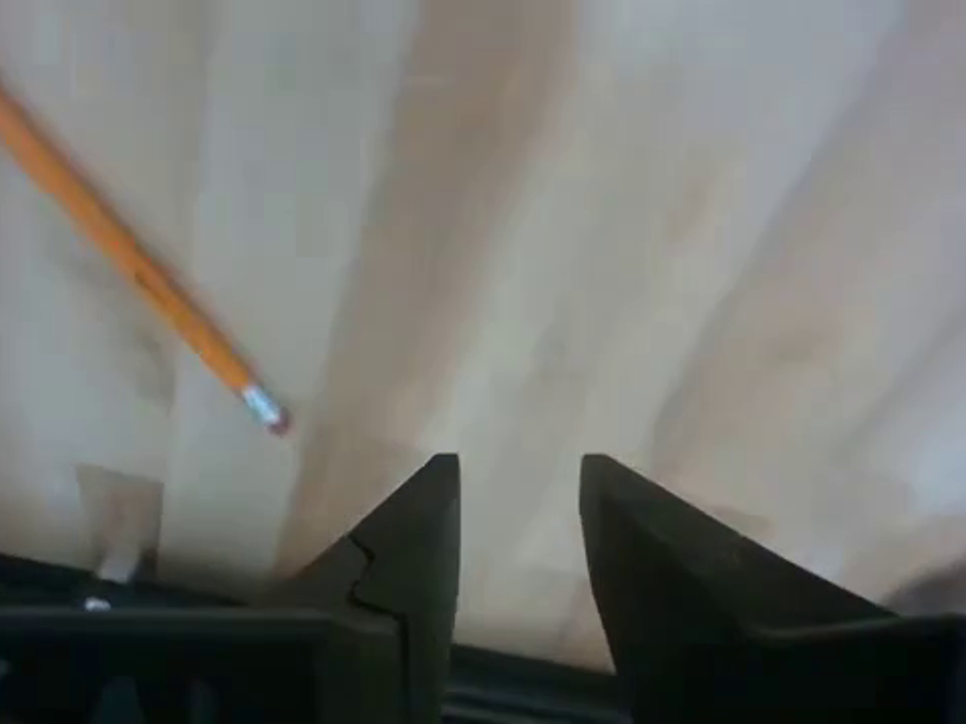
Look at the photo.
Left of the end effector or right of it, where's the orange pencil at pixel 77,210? left
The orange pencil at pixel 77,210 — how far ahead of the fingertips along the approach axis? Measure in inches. 3.5
